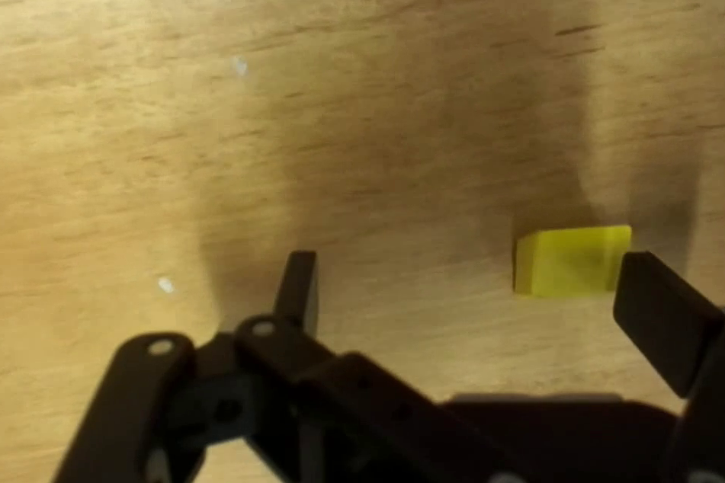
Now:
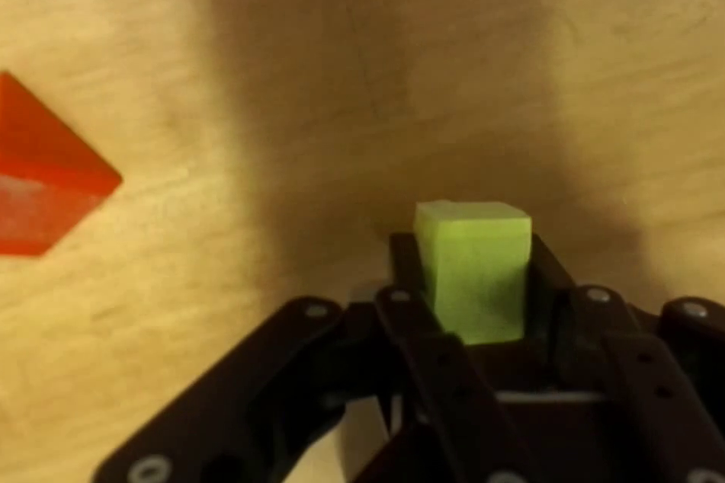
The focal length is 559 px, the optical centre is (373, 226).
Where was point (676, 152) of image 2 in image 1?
out of view
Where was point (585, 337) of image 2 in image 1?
on the gripper
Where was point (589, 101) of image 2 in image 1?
out of view
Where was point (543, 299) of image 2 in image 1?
on the gripper
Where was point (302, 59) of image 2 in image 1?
out of view
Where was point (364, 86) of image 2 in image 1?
out of view
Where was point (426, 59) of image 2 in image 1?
out of view
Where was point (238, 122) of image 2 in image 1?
out of view
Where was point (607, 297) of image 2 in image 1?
on the gripper
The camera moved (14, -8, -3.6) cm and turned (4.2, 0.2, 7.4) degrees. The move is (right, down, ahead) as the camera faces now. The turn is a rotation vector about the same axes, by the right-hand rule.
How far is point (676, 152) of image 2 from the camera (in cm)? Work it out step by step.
Match in image 1: out of view, so can't triangulate
Depth: about 19.2 cm
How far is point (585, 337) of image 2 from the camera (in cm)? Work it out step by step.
Match in image 1: it moves with the camera, so can't triangulate
Depth: about 11.2 cm
